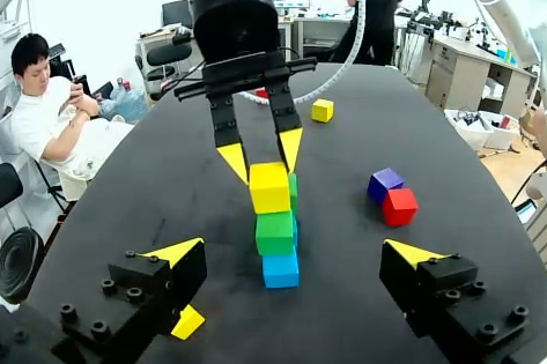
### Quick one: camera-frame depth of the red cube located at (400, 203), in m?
0.243 m.

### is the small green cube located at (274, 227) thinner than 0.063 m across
Yes.

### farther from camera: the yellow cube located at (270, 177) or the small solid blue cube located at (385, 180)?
The small solid blue cube.

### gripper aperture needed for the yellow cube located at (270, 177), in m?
0.029 m.

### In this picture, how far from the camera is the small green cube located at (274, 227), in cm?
19.0 cm.

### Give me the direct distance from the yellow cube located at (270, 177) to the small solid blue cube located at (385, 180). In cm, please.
15.2 cm.

